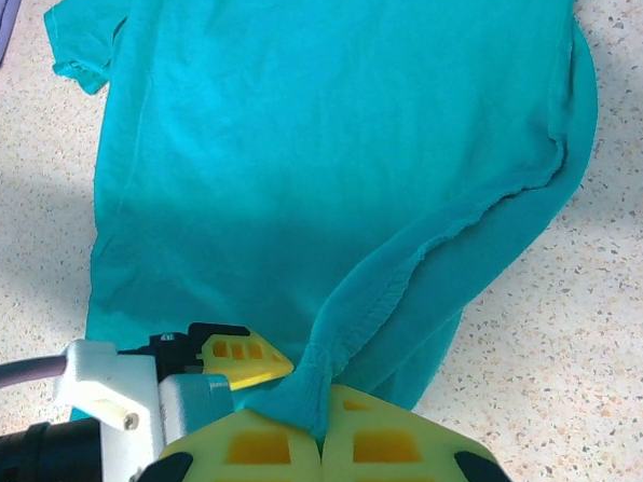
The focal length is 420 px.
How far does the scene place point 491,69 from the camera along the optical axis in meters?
0.285

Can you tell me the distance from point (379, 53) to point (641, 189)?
0.194m

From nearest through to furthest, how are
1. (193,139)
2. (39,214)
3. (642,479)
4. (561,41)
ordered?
(642,479) < (561,41) < (193,139) < (39,214)

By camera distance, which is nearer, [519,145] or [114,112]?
[519,145]

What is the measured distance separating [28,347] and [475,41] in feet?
1.538

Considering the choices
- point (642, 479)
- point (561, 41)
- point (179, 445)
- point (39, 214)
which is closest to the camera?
point (179, 445)

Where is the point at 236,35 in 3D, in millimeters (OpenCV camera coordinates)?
(-74, -179, 368)

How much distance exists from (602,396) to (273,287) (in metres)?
0.214

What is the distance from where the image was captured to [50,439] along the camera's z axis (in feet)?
0.593

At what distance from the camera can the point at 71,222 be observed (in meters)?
0.406

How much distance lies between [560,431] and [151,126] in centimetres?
38.8

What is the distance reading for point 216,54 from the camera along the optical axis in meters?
0.371

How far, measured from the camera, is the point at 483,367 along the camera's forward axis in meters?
0.255

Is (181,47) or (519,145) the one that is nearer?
(519,145)

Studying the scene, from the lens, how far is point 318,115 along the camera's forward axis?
1.069ft

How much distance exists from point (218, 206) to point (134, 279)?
10.0 centimetres

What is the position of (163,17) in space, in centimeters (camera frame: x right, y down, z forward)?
(-15.0, -21.1, 39.8)

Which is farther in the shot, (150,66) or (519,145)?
(150,66)

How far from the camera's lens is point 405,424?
0.233ft

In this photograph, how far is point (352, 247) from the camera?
11.66 inches

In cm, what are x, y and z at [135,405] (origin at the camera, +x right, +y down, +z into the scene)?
(-6.3, 5.6, 13.9)

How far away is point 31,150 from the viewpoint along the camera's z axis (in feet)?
1.469

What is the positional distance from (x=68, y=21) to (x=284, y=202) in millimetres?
335
